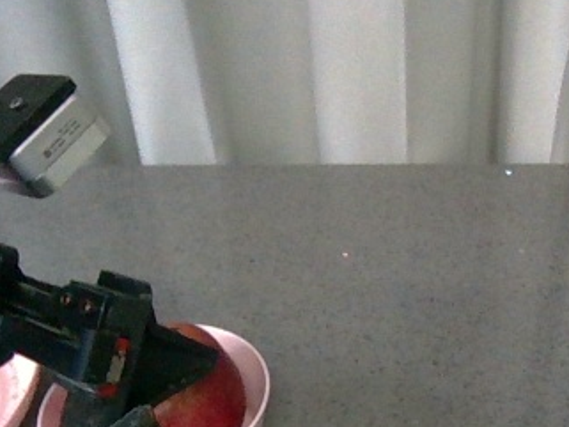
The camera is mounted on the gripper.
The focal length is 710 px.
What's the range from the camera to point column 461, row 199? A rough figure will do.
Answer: Roughly 65 cm.
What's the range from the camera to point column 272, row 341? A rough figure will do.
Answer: Roughly 49 cm.
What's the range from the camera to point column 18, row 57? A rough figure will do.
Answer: Roughly 73 cm.
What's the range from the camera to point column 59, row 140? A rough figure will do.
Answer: Roughly 29 cm.
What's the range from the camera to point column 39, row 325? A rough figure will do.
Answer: Roughly 29 cm.
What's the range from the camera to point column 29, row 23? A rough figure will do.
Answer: Roughly 71 cm.
